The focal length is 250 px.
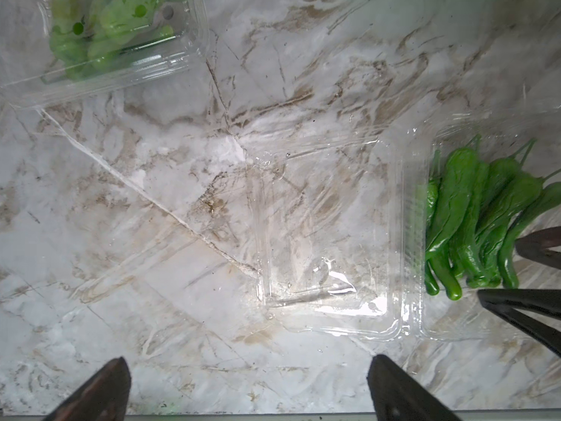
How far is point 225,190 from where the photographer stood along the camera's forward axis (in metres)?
0.253

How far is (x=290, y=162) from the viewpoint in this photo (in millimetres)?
252

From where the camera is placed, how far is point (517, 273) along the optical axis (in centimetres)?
27.7

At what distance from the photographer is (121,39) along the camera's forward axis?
0.612ft

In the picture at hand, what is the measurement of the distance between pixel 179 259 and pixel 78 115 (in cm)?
16.9

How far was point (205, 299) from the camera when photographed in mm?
270

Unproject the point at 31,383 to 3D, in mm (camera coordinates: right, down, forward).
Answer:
(-321, 208, 280)

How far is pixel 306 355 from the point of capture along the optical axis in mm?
284

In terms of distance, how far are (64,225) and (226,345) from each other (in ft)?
0.717

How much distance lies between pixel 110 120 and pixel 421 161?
0.301 m

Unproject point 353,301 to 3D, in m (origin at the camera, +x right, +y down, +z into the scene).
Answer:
(0.076, 0.090, 0.276)

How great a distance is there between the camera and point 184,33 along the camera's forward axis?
0.231 meters

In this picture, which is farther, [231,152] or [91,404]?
[231,152]

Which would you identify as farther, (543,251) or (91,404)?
(543,251)

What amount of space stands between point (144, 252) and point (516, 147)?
0.371 meters

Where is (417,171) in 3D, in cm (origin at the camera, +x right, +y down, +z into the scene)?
(12.7, -3.4, 25.9)

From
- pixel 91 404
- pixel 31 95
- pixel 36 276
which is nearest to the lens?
pixel 91 404

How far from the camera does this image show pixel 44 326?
26.9 centimetres

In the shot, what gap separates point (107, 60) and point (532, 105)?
36.2cm

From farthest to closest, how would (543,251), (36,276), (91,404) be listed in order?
(36,276) → (543,251) → (91,404)

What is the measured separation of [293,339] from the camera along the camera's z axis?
280 mm

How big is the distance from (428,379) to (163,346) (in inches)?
11.79

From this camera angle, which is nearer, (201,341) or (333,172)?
(333,172)
